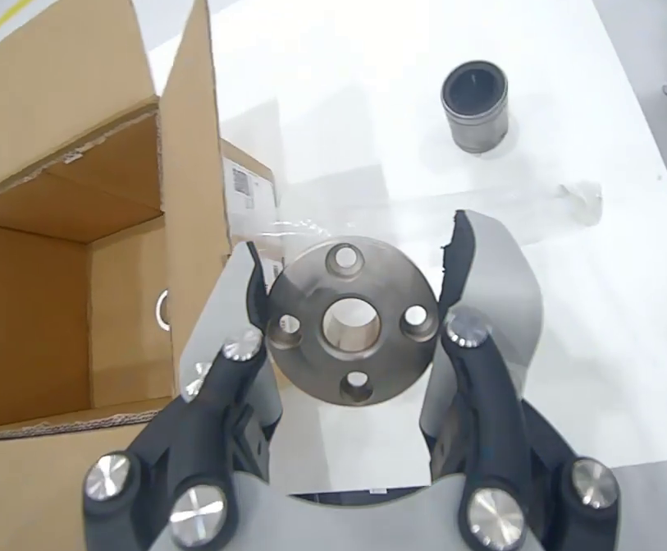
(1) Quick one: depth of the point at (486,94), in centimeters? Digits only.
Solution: 29
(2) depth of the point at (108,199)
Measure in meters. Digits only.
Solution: 0.44
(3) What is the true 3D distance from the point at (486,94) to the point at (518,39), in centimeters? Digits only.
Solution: 12
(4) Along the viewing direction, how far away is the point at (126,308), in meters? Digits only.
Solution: 0.50
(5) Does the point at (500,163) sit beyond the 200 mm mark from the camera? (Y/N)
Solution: Y
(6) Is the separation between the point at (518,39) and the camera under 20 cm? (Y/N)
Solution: N
